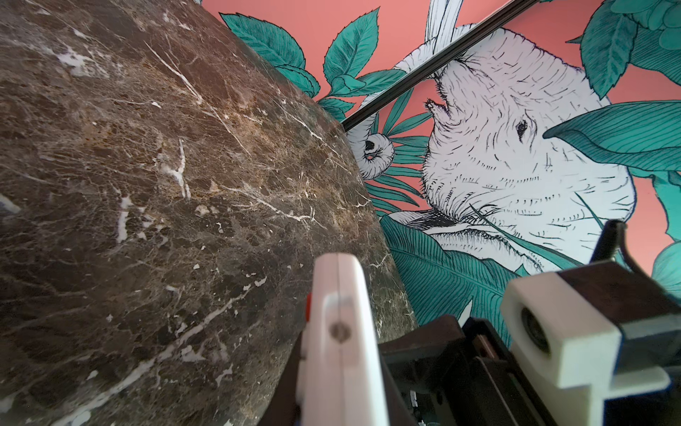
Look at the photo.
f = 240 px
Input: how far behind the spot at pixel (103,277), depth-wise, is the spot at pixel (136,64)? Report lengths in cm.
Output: 9.2 cm
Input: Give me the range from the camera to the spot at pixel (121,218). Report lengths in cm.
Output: 19.7 cm
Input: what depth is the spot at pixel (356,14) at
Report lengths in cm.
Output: 59.2 cm
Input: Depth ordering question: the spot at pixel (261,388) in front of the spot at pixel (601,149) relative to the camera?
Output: yes
